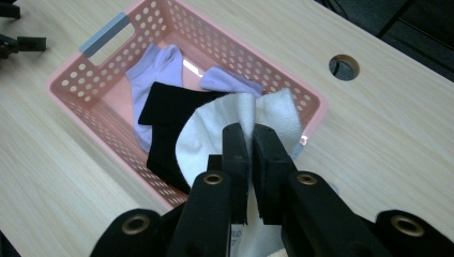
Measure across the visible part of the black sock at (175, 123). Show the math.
True size ~ 13.3 cm
Edges: (156, 174), (189, 90)
Apparent size = sqrt((189 - 156)**2 + (174 - 90)**2) = 90 px
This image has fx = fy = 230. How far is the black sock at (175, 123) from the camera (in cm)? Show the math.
Distance from the camera = focal length * true size / apparent size = 230 * 13.3 / 90 = 34.0 cm
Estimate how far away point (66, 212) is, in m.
0.321
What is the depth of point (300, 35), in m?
0.395
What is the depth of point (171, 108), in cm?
34.2
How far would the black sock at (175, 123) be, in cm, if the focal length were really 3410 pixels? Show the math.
Distance from the camera = focal length * true size / apparent size = 3410 * 13.3 / 90 = 503.9 cm
